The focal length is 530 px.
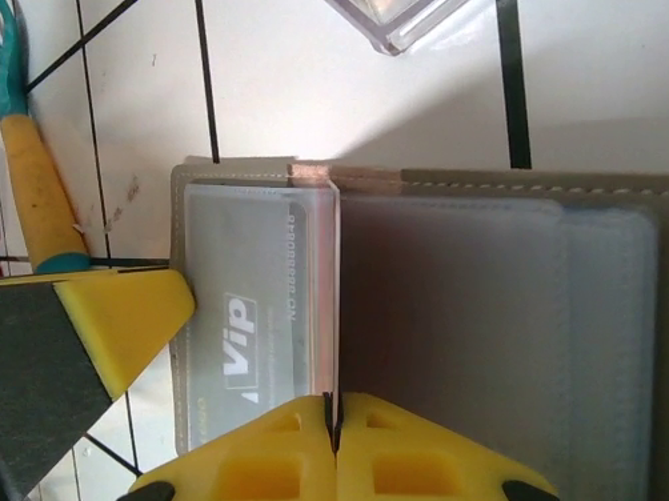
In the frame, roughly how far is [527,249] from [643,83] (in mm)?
31

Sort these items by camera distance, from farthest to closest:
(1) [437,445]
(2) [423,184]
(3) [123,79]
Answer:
(3) [123,79] > (2) [423,184] > (1) [437,445]

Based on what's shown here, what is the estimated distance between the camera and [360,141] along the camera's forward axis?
120 millimetres

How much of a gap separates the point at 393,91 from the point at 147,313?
3.75 inches

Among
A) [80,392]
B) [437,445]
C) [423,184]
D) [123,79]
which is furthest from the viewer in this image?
[123,79]

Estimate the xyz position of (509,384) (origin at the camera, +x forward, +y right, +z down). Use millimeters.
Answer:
(95, 31, 24)

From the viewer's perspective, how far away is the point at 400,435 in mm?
76

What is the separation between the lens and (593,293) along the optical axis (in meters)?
0.083

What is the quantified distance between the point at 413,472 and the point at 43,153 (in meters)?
0.272

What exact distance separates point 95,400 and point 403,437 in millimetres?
99

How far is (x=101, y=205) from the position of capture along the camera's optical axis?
0.780ft

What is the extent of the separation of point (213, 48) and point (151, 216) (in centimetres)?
7.4

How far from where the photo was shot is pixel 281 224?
0.136 metres

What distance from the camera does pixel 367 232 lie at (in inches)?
4.54

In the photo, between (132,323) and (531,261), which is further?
(132,323)

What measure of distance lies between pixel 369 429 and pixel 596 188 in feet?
0.169

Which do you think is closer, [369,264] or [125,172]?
[369,264]

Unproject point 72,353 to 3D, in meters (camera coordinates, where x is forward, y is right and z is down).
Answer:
(0.138, -0.069, 0.027)

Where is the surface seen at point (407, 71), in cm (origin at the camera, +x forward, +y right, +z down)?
(10.8, 1.5, -3.7)

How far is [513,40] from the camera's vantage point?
91 millimetres

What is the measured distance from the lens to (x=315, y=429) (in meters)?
0.078

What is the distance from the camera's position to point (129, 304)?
0.150 m

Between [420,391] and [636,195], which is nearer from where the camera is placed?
[636,195]
